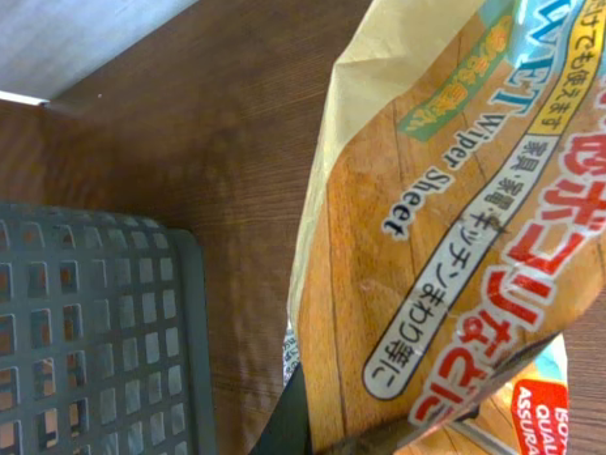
The real-world distance between the point at (156,429) and the point at (98,285) is approximately 14 cm.
Between the point at (46,34) and the point at (503,252), the one that lies farther from the camera is the point at (46,34).
The point at (137,394) has a depth from the camera of 37 cm.
The distance between the lens and the point at (143,357) is 38 cm.
